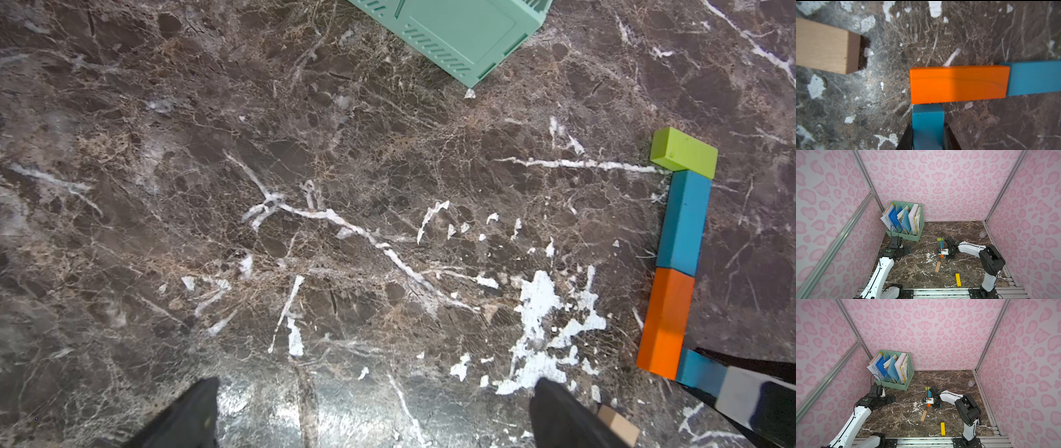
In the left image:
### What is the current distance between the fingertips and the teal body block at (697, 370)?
351 mm

